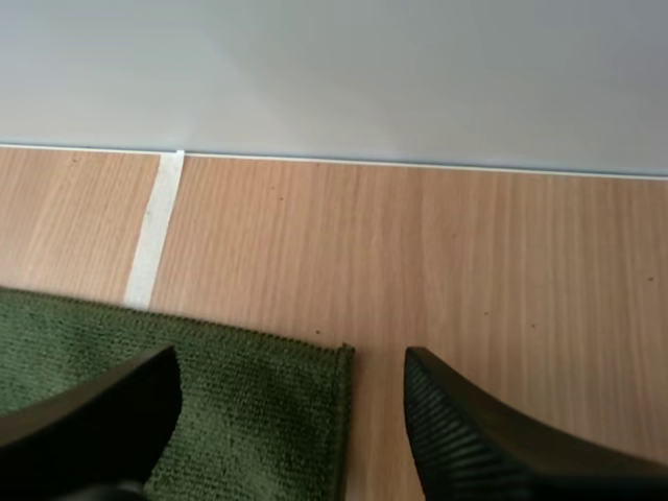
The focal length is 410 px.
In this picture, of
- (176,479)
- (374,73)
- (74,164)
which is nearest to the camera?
(374,73)

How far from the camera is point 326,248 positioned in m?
0.151

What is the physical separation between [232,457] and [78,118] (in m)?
0.141

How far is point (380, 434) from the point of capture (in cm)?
13.3

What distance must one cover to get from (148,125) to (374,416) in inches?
5.39

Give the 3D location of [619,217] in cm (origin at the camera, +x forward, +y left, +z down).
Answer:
(13.3, -9.3, -1.2)

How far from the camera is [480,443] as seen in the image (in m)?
0.066

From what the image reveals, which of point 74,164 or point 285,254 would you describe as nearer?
point 285,254

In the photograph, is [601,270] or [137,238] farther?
[137,238]

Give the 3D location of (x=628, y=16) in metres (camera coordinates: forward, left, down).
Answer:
(0.084, -0.061, -0.050)

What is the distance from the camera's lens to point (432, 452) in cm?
8.8

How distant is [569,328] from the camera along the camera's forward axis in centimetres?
12.8

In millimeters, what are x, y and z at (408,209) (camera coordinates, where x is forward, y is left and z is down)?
(148, -26, -16)

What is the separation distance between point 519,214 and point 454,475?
0.094m

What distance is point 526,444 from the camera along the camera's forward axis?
0.062 meters

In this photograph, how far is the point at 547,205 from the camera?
13.9 cm

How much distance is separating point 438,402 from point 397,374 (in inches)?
2.01

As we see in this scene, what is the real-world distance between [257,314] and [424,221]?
70 millimetres

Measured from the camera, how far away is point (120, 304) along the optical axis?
16.0 cm

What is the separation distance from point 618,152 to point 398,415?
0.367 feet

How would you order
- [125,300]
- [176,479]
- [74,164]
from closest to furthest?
[176,479] < [125,300] < [74,164]

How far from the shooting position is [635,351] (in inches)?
4.84

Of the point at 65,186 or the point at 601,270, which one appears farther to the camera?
the point at 65,186
